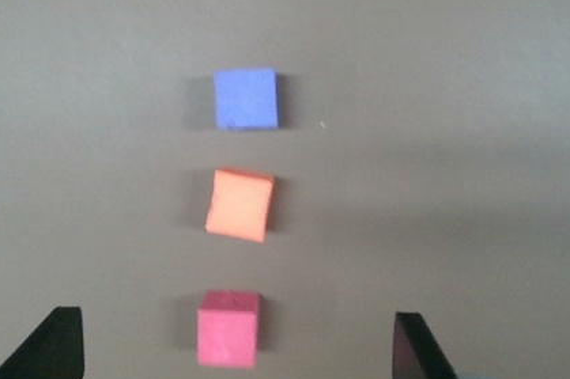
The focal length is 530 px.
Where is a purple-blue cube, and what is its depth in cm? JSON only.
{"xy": [244, 98], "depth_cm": 53.2}
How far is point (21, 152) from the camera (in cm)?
59.9
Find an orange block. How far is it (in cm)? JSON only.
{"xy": [238, 204], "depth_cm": 56.5}
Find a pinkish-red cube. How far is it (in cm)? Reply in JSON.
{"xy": [227, 330], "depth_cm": 55.0}
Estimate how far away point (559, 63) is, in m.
0.58
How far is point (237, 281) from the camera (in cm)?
60.4
